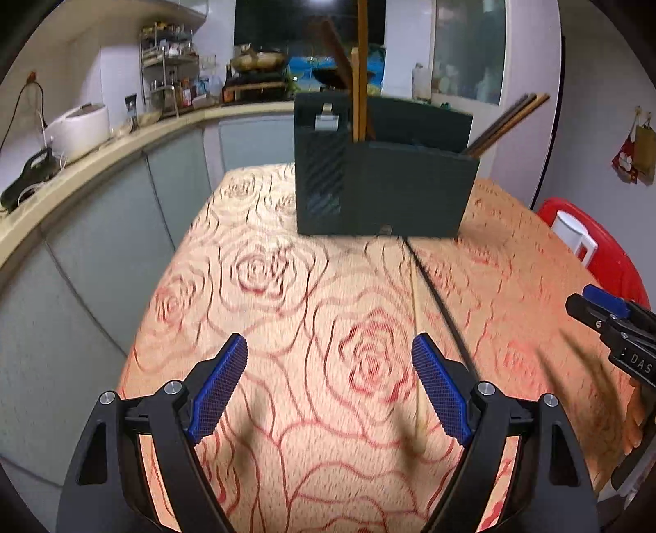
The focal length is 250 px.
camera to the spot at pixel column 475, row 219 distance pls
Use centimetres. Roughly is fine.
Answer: It's roughly 35 centimetres from the lens.
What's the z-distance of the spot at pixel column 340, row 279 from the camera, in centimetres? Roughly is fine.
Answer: 24 centimetres from the camera.
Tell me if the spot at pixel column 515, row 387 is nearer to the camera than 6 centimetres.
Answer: no
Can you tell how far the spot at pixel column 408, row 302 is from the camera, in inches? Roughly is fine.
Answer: It's 9 inches away.
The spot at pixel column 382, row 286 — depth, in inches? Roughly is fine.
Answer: Somewhere near 9 inches.
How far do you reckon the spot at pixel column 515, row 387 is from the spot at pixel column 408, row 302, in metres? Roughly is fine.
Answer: About 0.13 metres.
